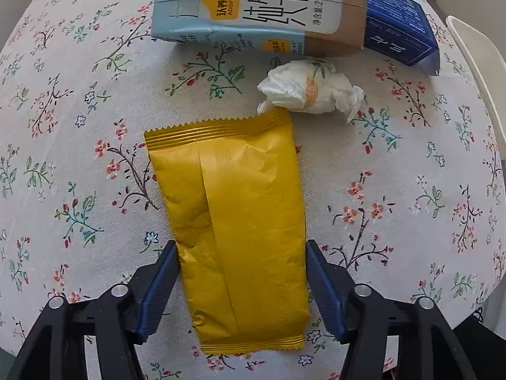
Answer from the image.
What would you say the width of the yellow snack bag seen at (227, 176) is, in inches? Answer: Around 2.5 in, I'd say.
The yellow snack bag seen at (227, 176) is how far from the camera, in inches? Answer: The camera is 4.1 in from the yellow snack bag seen at (227, 176).
How far is the yellow snack bag seen at (227, 176) away from the floral cloth seen at (405, 187), in inches? Answer: Just about 4.5 in.
